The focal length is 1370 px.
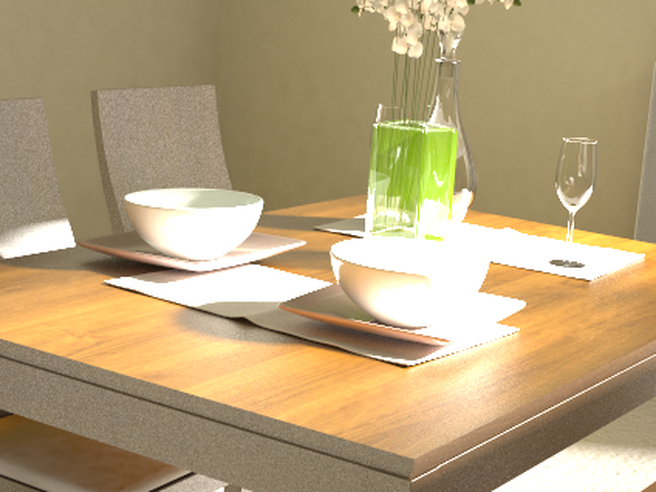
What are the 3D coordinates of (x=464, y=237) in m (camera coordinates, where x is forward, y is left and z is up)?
(2.71, -0.27, 0.02)

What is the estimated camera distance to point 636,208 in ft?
18.2

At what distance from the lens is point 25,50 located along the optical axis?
5.73m

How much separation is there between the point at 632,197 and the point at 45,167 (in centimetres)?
345

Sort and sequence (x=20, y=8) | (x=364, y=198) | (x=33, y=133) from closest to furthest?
(x=33, y=133) → (x=364, y=198) → (x=20, y=8)

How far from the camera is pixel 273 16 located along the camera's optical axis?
651cm

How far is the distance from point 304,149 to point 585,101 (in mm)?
1468

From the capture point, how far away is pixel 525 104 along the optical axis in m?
5.80

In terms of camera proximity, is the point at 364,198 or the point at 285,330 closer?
the point at 285,330

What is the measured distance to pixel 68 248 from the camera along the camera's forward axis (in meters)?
2.41

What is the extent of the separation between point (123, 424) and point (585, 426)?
635 mm

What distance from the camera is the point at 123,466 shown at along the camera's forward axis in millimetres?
2267

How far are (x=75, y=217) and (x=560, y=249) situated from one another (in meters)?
3.78

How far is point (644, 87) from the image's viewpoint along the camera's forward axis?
17.9 feet

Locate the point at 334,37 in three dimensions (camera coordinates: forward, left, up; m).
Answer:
(6.32, -0.04, 0.94)

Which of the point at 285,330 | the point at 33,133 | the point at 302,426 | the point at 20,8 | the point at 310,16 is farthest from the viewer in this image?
the point at 310,16

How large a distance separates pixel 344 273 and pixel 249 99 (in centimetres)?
478

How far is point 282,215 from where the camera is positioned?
2.83m

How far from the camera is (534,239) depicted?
2742 mm

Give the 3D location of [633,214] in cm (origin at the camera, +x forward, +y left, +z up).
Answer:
(557, -125, 13)

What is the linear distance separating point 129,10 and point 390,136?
4017 mm

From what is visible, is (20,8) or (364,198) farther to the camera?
(20,8)

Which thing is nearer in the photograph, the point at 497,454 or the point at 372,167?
the point at 497,454
